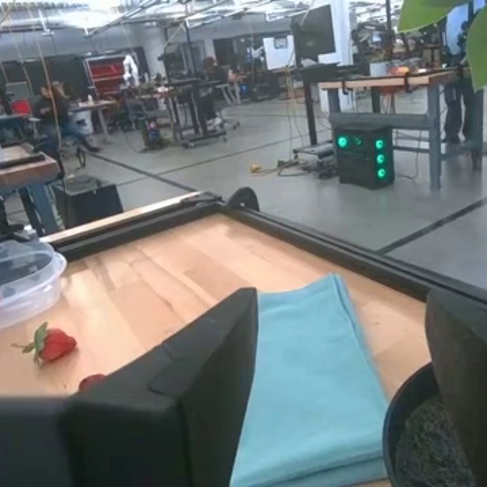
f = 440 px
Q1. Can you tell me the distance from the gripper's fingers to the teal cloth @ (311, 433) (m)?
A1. 0.219 m

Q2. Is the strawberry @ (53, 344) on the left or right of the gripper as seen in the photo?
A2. left

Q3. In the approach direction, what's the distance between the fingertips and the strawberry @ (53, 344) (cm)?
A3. 28.5 cm

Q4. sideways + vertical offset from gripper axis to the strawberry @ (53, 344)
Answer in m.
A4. left by 0.267 m / down by 0.198 m

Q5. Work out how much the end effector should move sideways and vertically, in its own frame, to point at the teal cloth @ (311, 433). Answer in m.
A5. left by 0.005 m / down by 0.170 m

